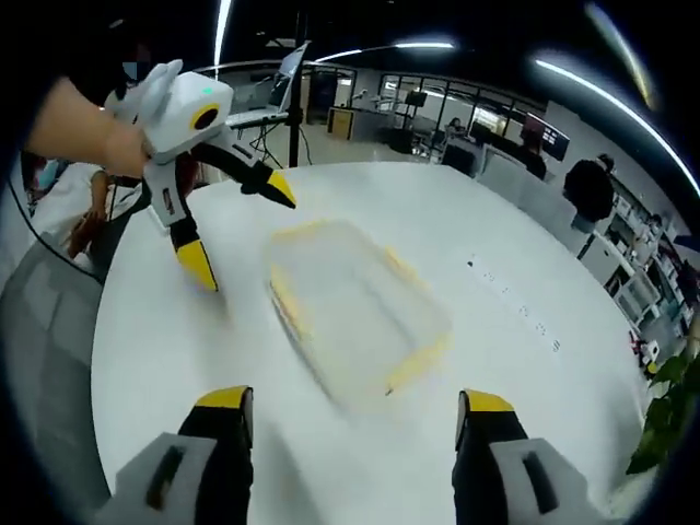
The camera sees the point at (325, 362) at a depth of 211 mm.
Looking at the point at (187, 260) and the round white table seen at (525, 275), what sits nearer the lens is the point at (187, 260).
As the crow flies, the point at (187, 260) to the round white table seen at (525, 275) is 529 mm.
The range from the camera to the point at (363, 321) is 251 mm.
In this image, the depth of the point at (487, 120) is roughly 3237 mm.
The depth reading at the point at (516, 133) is 2922 mm.
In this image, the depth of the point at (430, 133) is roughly 4044 mm.
